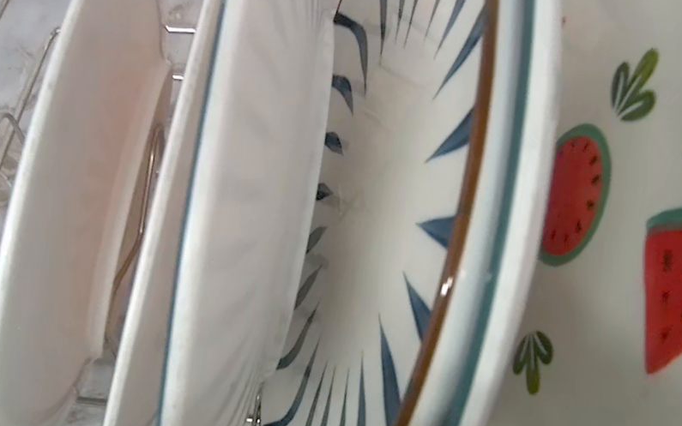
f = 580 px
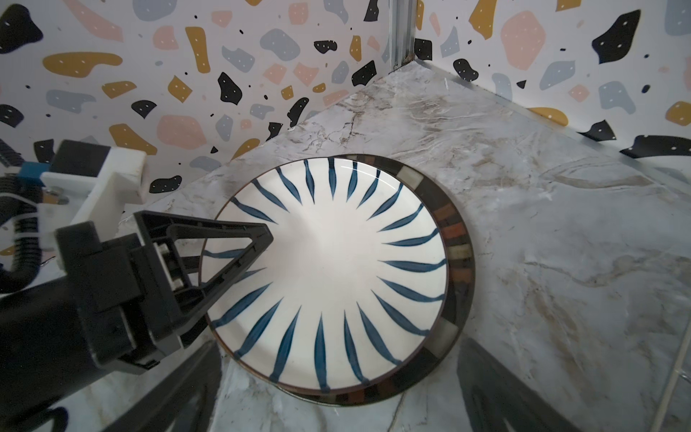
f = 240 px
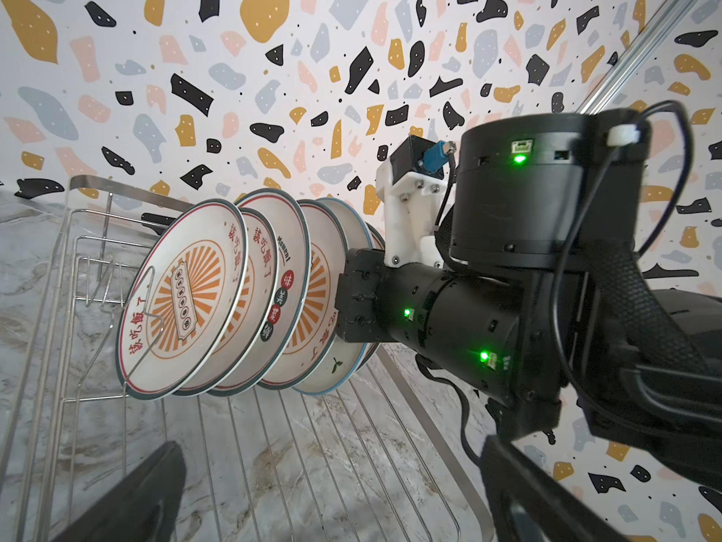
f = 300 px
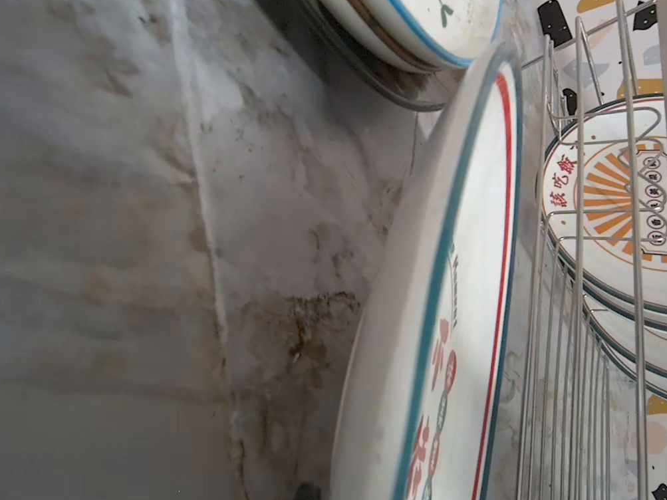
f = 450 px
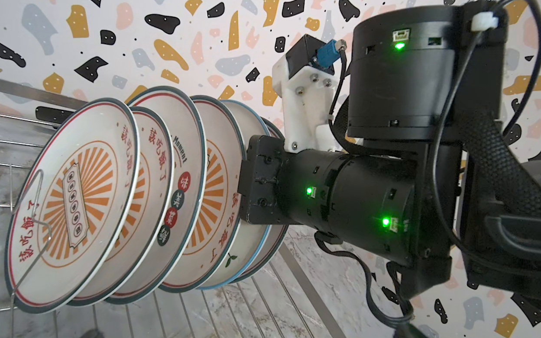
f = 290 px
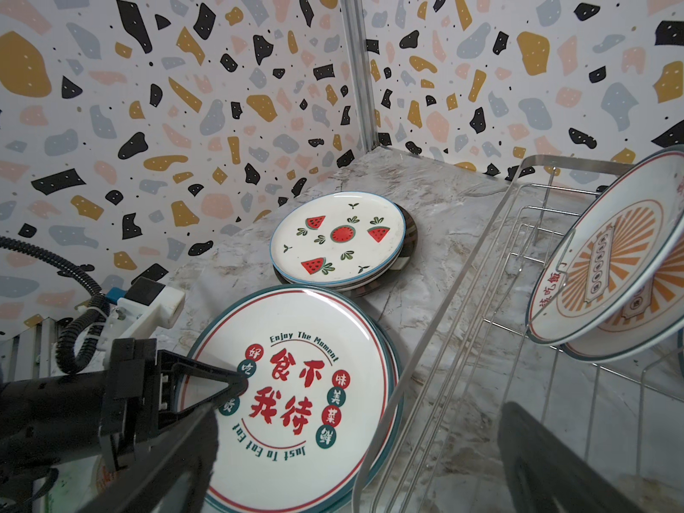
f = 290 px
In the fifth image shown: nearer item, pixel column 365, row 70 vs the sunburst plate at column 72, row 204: pixel column 365, row 70
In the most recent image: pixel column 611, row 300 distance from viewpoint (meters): 0.196
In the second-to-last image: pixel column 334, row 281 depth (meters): 0.562
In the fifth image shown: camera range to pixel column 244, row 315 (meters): 0.380
